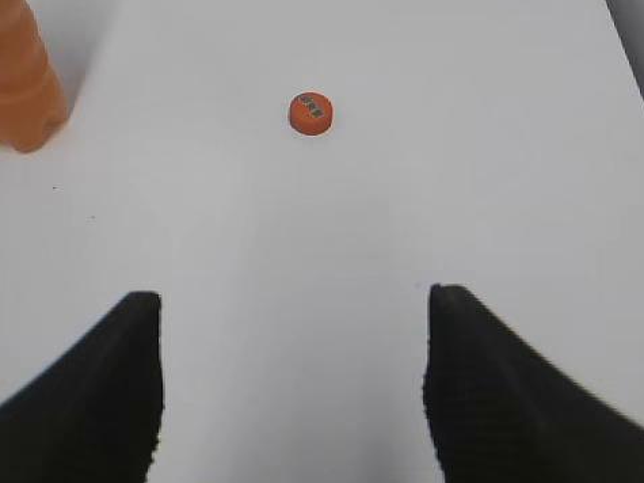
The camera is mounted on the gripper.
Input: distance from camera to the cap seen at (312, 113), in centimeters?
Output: approx. 41.9 centimeters
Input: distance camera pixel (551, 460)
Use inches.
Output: approx. 2.8 inches
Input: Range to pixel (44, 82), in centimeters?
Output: approx. 36.4 centimeters
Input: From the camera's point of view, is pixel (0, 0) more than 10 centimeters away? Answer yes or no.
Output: yes
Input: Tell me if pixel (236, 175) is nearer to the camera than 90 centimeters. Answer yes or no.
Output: yes
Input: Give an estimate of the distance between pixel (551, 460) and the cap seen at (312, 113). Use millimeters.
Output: approx. 364 millimeters
